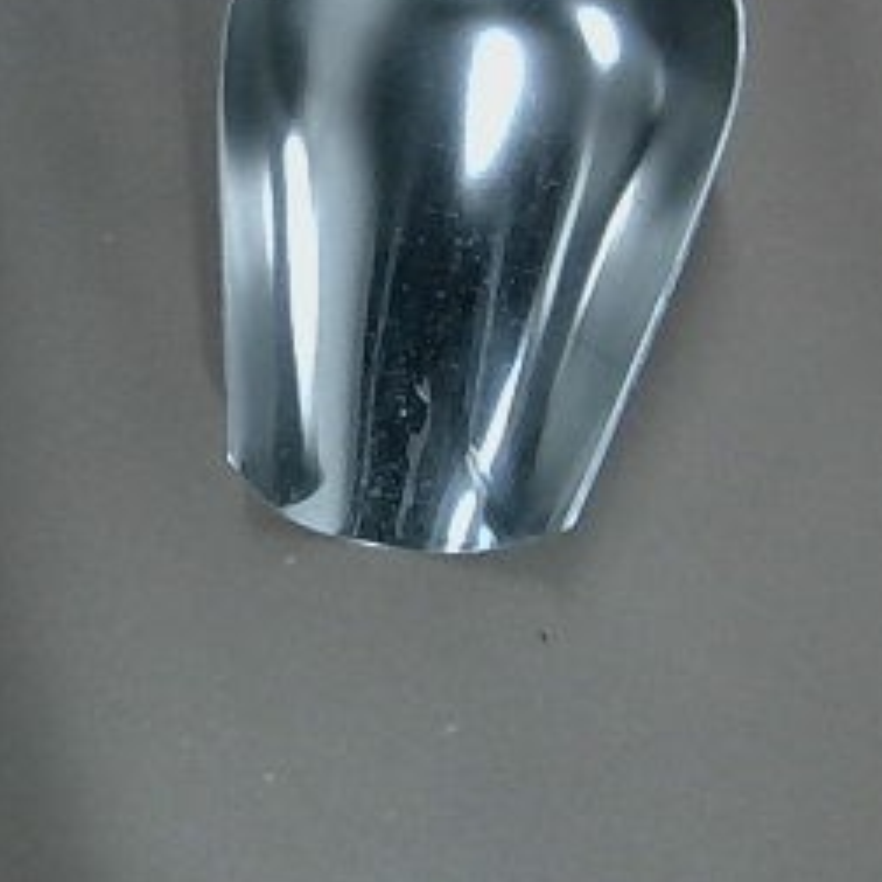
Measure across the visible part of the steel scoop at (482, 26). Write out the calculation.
True span ≈ 9.5 cm
Endpoints: (229, 26), (740, 26)
Span in pixels = 740 - 229 = 511 px
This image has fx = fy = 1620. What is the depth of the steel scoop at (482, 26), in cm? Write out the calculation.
Distance from the camera = focal length · true span / span in pixels = 1620 · 9.5 / 511 = 30.1 cm
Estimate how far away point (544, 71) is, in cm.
30.3
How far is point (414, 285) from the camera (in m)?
0.311
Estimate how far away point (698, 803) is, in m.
0.334
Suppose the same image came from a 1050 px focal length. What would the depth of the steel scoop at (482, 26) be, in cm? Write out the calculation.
Distance from the camera = focal length · true span / span in pixels = 1050 · 9.5 / 511 = 19.5 cm
